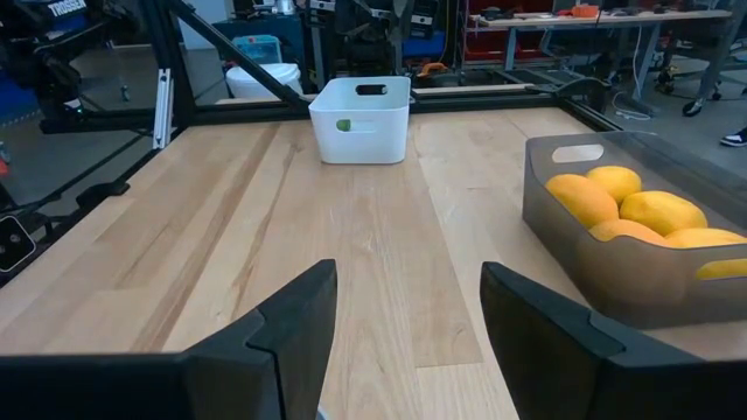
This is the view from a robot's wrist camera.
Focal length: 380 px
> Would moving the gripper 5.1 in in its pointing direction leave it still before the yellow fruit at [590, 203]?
Yes.
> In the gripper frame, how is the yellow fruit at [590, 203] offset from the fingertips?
Right by 181 mm, then down by 54 mm, then forward by 221 mm.
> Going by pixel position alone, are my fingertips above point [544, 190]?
No.
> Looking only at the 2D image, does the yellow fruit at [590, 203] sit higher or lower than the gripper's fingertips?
Higher.
